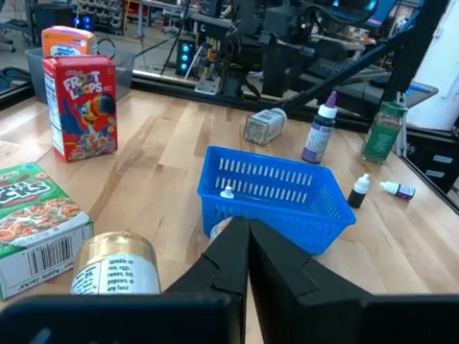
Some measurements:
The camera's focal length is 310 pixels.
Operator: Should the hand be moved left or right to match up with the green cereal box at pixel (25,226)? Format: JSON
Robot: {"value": "left"}
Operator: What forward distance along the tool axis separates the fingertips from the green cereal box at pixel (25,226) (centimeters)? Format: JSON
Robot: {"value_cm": 12.8}
